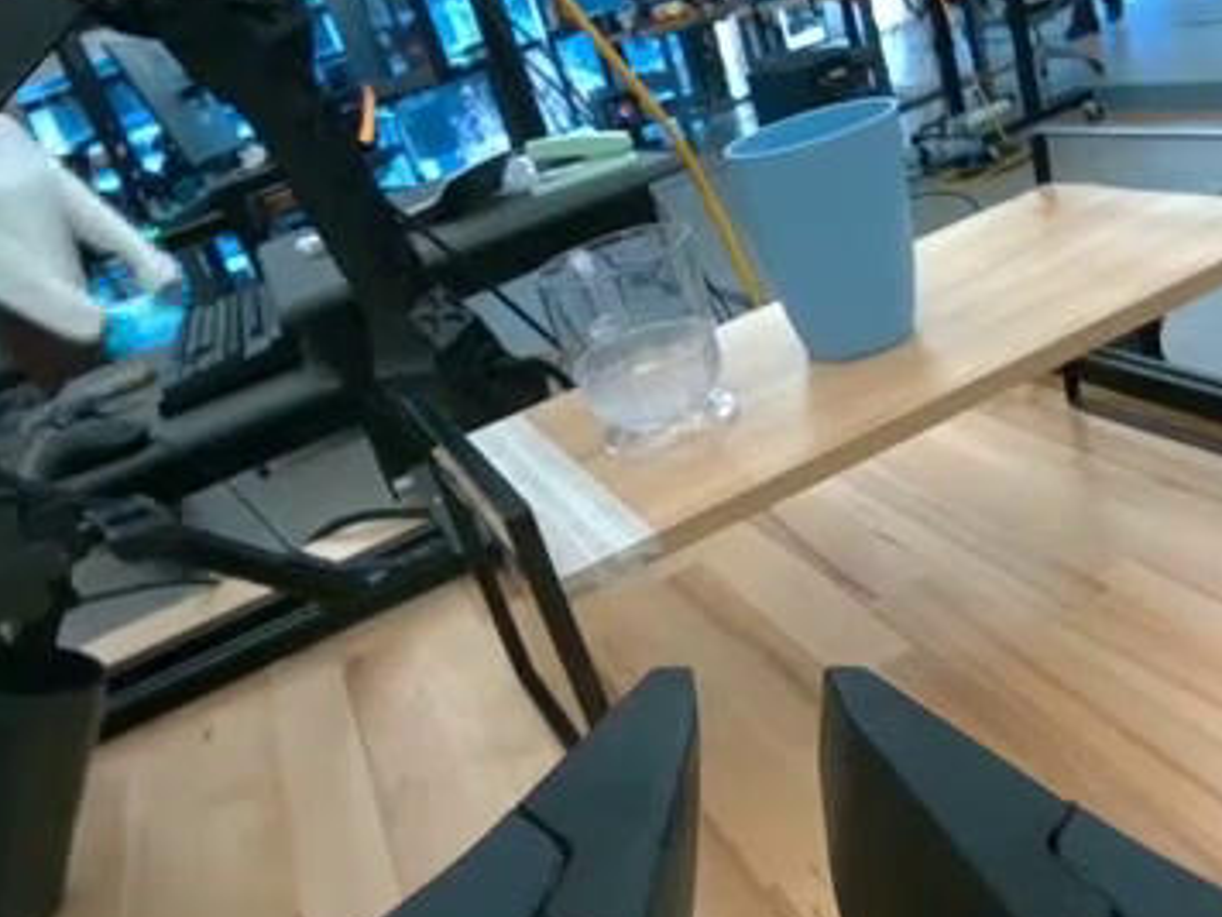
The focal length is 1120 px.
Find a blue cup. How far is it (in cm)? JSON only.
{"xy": [818, 170], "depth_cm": 47.5}
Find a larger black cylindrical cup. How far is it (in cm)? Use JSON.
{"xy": [15, 698], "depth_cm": 51.6}
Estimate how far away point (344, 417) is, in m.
1.14
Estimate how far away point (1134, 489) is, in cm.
63.1
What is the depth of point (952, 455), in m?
0.73
